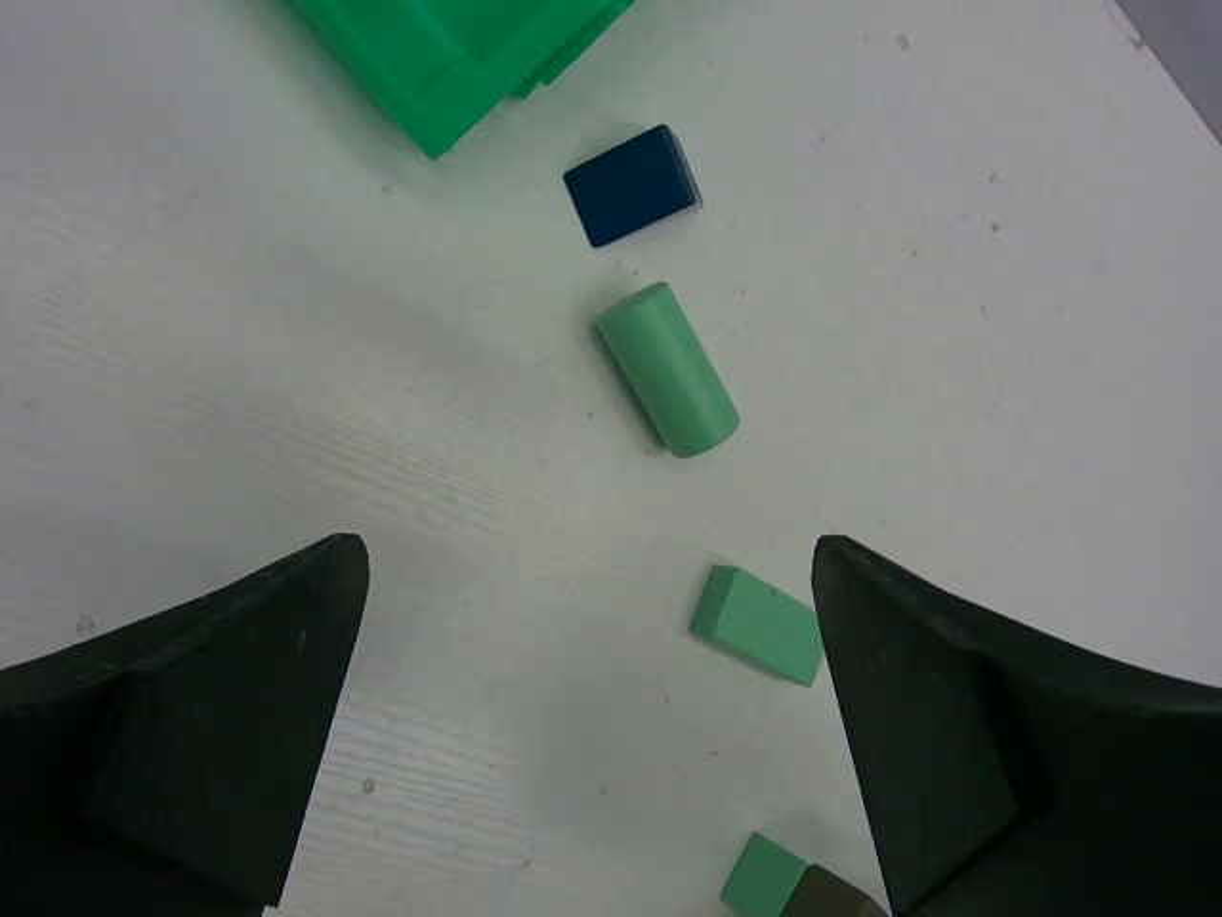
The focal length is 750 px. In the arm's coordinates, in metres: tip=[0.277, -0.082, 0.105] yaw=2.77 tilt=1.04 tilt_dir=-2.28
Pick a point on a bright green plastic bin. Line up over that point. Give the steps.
Bright green plastic bin: pixel (440, 62)
Where the gripper would land: (433, 572)
Error right in the picture ≈ -0.017 m
Error up in the picture ≈ 0.139 m
Picture right, in the arm's axes = (cos(yaw), sin(yaw)) = (cos(2.77), sin(2.77)) = (-0.932, 0.363)
Picture up, in the arm's axes = (-sin(yaw), cos(yaw)) = (-0.363, -0.932)
Move = error right × picture right + error up × picture up = -0.017 × (-0.932, 0.363) + 0.139 × (-0.363, -0.932) = (-0.035, -0.136) m
Goal = tip + move = (0.277, -0.082) + (-0.035, -0.136) = (0.242, -0.218) m
Distance to move = √((-0.035)² + (-0.136)²) = 0.140 m
Already lined up (within 0.02 m)? 0.140 ≥ 0.02, so no
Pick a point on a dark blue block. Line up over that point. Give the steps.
Dark blue block: pixel (634, 186)
Where the gripper would land: (433, 572)
Error right in the picture ≈ 0.063 m
Error up in the picture ≈ 0.136 m
Picture right, in the arm's axes = (cos(yaw), sin(yaw)) = (cos(2.77), sin(2.77)) = (-0.932, 0.363)
Picture up, in the arm's axes = (-sin(yaw), cos(yaw)) = (-0.363, -0.932)
Move = error right × picture right + error up × picture up = 0.063 × (-0.932, 0.363) + 0.136 × (-0.363, -0.932) = (-0.108, -0.104) m
Goal = tip + move = (0.277, -0.082) + (-0.108, -0.104) = (0.169, -0.186) m
Distance to move = √((-0.108)² + (-0.104)²) = 0.150 m
Already lined up (within 0.02 m)? 0.150 ≥ 0.02, so no
